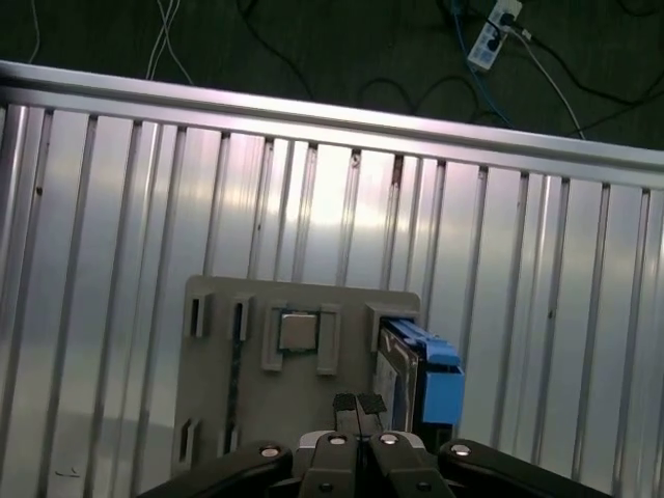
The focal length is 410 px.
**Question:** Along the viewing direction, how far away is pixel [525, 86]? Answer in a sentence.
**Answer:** It's 1.244 meters away.

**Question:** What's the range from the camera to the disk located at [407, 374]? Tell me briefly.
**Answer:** Maybe 0.233 meters.

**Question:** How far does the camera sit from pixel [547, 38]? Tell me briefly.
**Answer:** 1.252 meters or so.

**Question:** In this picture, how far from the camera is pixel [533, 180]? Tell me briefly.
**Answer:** Somewhere near 0.385 meters.

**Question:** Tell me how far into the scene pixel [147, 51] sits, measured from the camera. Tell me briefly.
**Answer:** Approximately 1.199 meters.

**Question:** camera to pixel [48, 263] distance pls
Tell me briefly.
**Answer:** About 0.364 meters from the camera.

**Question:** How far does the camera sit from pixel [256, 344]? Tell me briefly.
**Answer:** 0.360 meters.

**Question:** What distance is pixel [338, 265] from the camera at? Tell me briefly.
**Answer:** Estimated at 0.377 meters.

